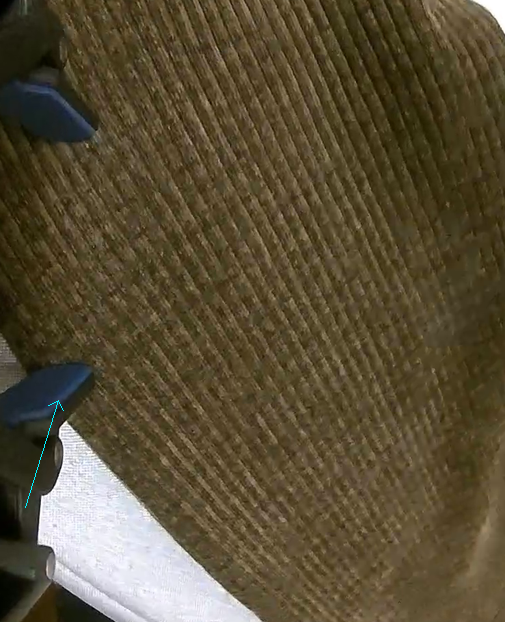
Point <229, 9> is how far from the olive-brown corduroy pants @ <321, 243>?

88 mm

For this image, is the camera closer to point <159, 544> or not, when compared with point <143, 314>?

No

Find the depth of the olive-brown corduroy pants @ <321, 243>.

183 mm

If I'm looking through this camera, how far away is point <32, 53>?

80 mm

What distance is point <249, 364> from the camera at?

181 mm

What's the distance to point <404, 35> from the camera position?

162 mm

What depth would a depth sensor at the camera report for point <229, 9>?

149 mm

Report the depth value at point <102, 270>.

152 mm

